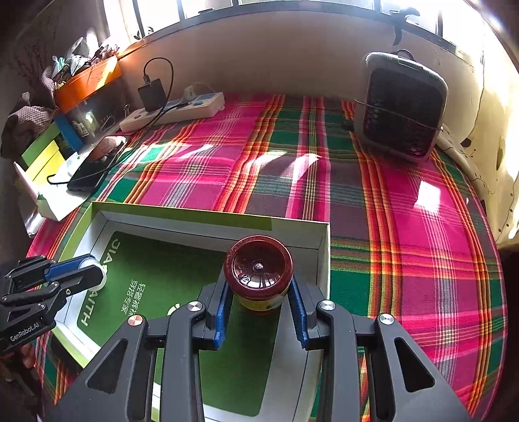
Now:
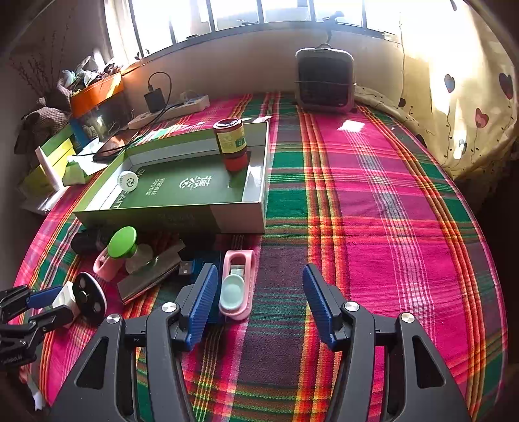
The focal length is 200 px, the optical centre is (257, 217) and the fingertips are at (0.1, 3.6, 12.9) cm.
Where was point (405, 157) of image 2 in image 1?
[480, 273]
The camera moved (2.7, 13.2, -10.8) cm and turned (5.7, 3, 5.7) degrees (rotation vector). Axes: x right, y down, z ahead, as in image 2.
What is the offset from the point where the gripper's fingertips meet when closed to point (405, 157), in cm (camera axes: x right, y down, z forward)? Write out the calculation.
Same point in image 1: (480, 273)
Lens distortion: too large to triangulate
Depth by eye ~ 21.8 cm
Right of the camera ~ 21.1 cm
Down from the camera ~ -8.6 cm
From the fingertips = (right, down, depth) - fingertips = (21.1, -8.6, 21.8) - (0.1, 3.6, 12.9) = (21.0, -12.2, 8.9) cm
If I closed now, would that point be between the fingertips? no
